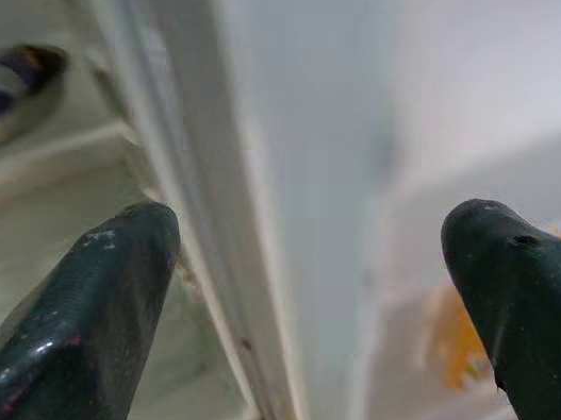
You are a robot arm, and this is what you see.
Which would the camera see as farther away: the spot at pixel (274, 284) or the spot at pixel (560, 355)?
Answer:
The spot at pixel (274, 284).
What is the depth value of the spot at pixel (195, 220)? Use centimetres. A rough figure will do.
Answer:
29 cm.
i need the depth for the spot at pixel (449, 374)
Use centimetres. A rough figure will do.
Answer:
46 cm.
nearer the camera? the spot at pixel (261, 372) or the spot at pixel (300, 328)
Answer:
The spot at pixel (300, 328).
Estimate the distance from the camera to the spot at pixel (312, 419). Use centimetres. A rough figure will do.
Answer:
43 cm.
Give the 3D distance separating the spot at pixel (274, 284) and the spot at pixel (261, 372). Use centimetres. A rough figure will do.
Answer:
19 cm.
